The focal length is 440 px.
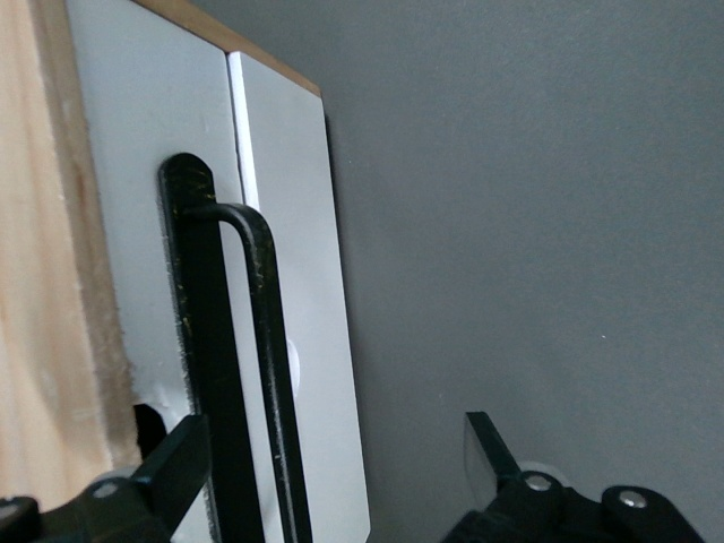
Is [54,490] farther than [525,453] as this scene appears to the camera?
No

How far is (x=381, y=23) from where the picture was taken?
29.6 centimetres

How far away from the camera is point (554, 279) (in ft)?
0.939

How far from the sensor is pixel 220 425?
0.610ft

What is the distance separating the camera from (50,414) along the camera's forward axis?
140 millimetres

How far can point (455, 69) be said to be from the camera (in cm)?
28.6

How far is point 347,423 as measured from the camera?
0.319m

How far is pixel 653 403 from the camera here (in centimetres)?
27.9

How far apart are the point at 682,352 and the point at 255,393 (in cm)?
25.7

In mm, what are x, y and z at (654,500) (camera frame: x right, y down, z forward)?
(63, 49, 95)

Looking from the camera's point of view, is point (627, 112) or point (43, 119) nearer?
point (43, 119)

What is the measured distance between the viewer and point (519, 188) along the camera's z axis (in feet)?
0.934

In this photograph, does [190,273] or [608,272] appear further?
[608,272]

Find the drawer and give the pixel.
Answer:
[283,283]

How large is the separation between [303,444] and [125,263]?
15.3 centimetres

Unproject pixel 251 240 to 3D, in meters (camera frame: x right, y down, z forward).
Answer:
(-0.043, -0.014, 0.166)

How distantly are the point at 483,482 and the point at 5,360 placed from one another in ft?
0.512

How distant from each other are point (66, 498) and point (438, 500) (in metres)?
0.264
